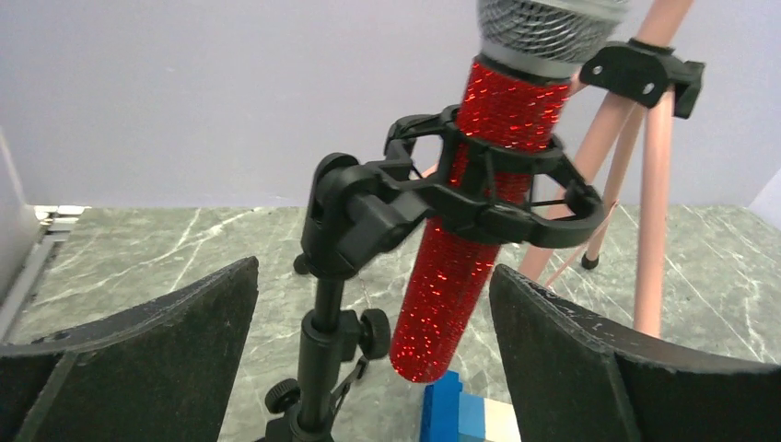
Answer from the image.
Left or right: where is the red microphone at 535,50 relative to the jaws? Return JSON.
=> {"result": "right"}
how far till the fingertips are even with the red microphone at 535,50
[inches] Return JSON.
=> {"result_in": 1.9}
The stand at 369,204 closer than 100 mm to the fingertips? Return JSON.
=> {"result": true}
